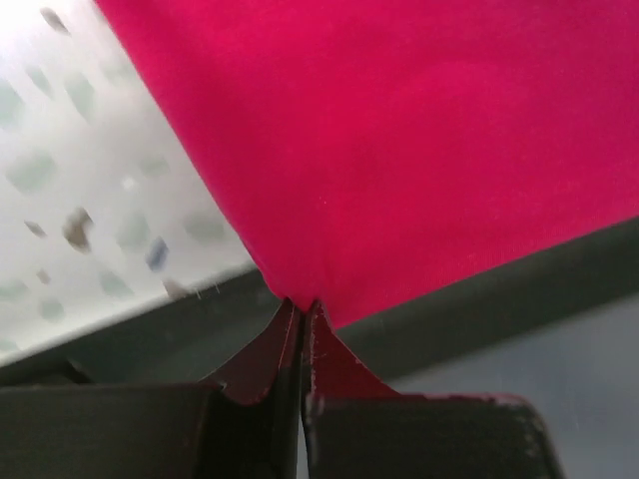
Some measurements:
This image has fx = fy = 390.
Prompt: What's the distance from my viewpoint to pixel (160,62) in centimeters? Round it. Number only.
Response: 13

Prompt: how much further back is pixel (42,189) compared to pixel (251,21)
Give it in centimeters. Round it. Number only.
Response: 3

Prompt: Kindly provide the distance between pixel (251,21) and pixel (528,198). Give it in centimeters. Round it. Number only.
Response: 12

